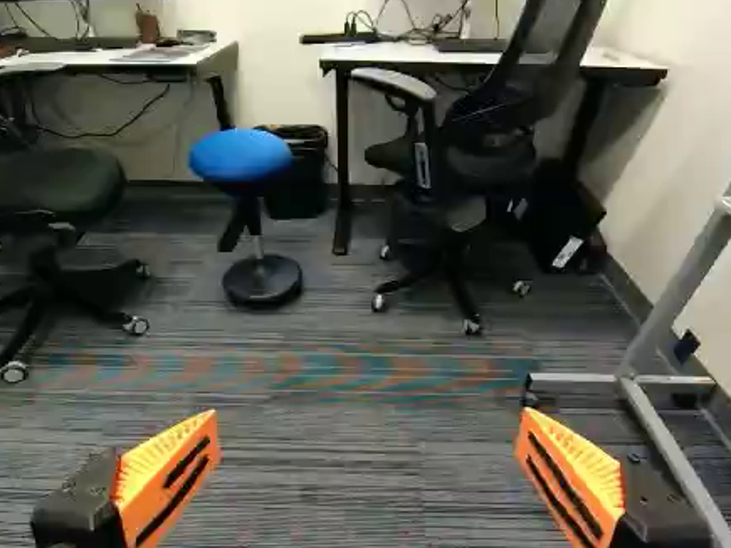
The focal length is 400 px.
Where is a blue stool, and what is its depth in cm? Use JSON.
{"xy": [237, 160], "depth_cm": 121.3}
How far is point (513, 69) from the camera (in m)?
1.006
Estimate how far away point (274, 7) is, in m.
1.734
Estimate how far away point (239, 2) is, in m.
1.729
